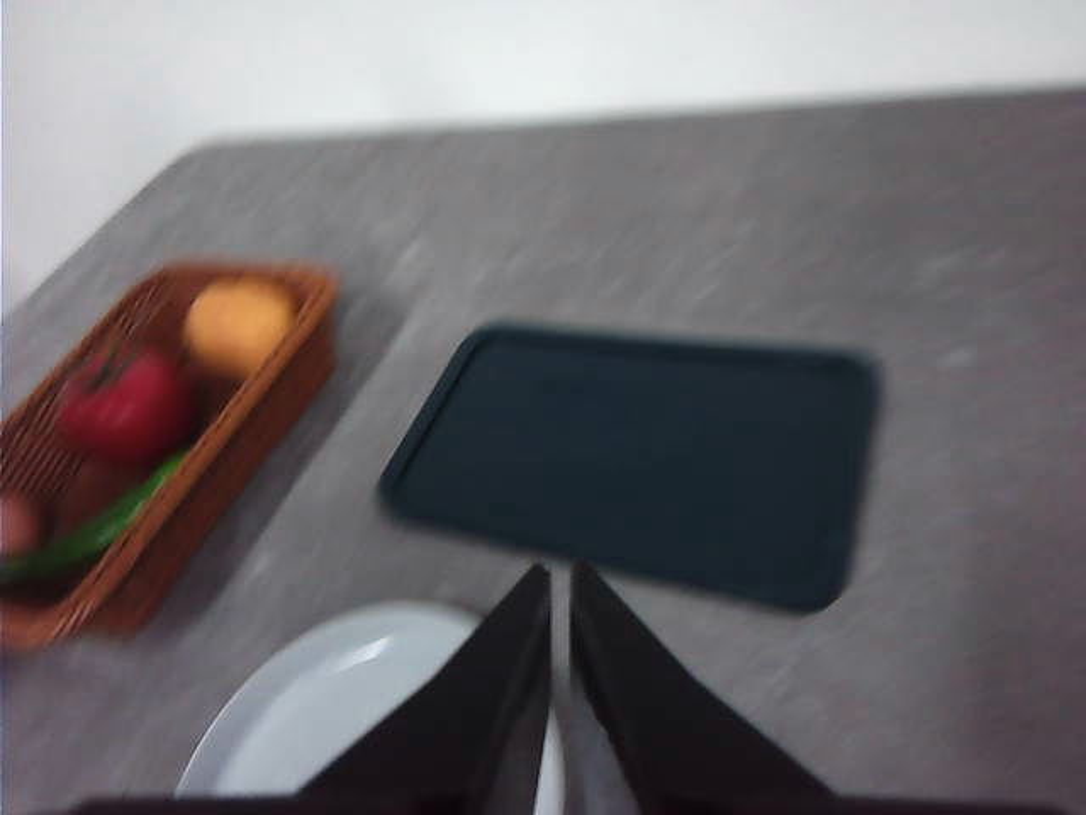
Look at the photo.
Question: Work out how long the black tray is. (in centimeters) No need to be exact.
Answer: Approximately 27 cm

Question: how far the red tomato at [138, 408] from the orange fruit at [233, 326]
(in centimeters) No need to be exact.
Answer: Approximately 8 cm

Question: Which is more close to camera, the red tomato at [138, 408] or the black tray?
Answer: The black tray

